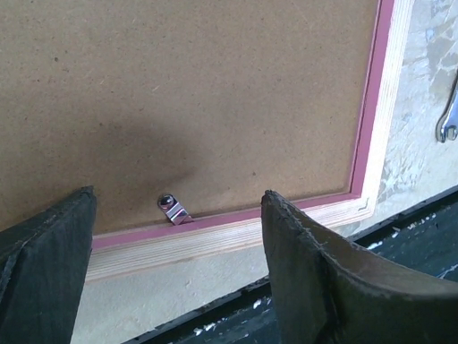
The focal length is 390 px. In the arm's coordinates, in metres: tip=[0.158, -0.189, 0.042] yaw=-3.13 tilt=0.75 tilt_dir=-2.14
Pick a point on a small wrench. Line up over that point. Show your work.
Small wrench: at (447, 131)
Where the gripper would land: (161, 183)
Error right in the image ≈ 0.223 m
Error up in the image ≈ -0.002 m
Image right, in the arm's axes = (cos(yaw), sin(yaw)) = (cos(-3.13), sin(-3.13)) = (-1.000, -0.012)
Image up, in the arm's axes = (-sin(yaw), cos(yaw)) = (0.012, -1.000)
Move = error right × image right + error up × image up = 0.223 × (-1.000, -0.012) + (-0.002) × (0.012, -1.000) = (-0.223, -0.001) m
Goal = tip + move = (0.158, -0.189) + (-0.223, -0.001) = (-0.065, -0.190) m
Length of the move = √((-0.223)² + (-0.001)²) = 0.223 m
Lined up to begin with (within 0.02 m)? 0.223 ≥ 0.02, so no
